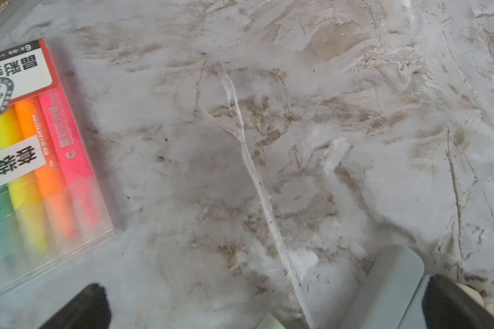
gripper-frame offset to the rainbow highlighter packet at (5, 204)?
Left by 145 millimeters, down by 33 millimeters and forward by 77 millimeters.
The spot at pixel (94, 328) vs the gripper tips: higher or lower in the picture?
Lower.
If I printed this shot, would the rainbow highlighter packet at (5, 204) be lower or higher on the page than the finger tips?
Higher.
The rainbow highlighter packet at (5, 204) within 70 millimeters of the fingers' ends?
No.
